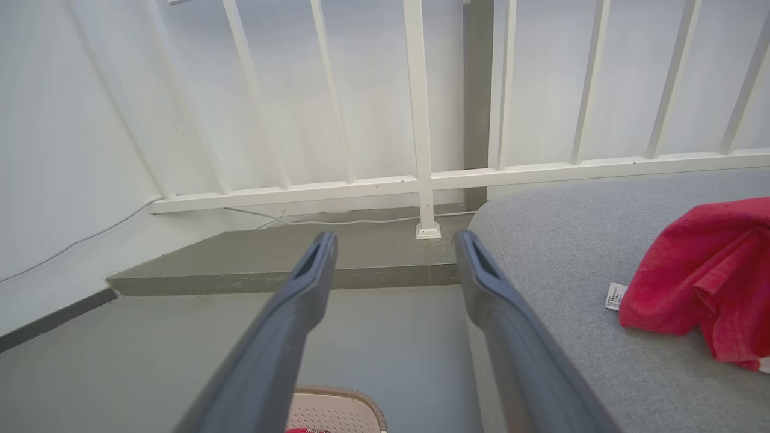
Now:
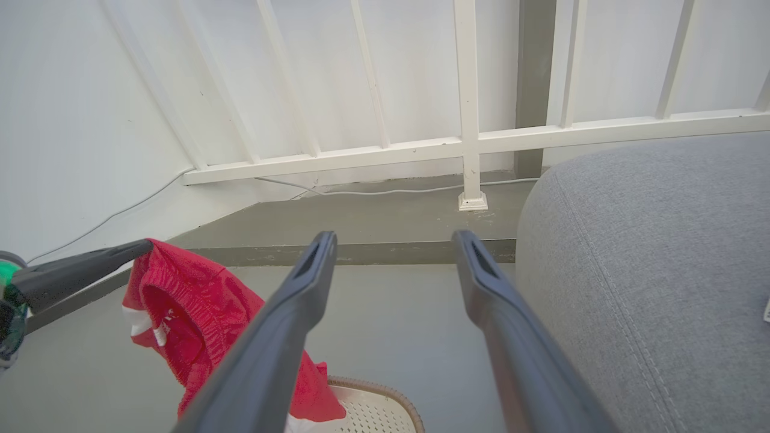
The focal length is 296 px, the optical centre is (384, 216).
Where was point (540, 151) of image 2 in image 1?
[484, 189]
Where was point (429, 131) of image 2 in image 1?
[389, 168]
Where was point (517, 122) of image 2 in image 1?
[464, 165]
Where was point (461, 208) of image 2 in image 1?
[418, 236]
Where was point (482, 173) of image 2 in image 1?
[435, 206]
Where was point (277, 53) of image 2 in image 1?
[255, 98]
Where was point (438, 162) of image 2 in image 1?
[398, 195]
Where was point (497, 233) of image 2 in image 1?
[448, 258]
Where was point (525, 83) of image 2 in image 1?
[469, 132]
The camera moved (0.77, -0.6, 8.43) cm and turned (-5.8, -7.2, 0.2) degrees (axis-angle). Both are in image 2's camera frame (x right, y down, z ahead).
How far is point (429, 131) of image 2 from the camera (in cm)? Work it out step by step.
Same point in image 1: (389, 168)
Lens distortion: small
Without the rotation = (389, 168) rotated by (5.8, 7.2, -0.2) degrees = (427, 136)
Shift in y = 136 − 131 = 5 px, too small to triangulate
Depth by eye ≈ 92.6 cm
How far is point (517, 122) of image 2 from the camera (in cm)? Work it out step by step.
Same point in image 1: (464, 165)
Lens distortion: small
Without the rotation = (464, 165) rotated by (5.8, 7.2, -0.2) degrees = (508, 130)
Shift in x = 508 − 517 = -9 px, too small to triangulate
Depth by eye ≈ 83.6 cm
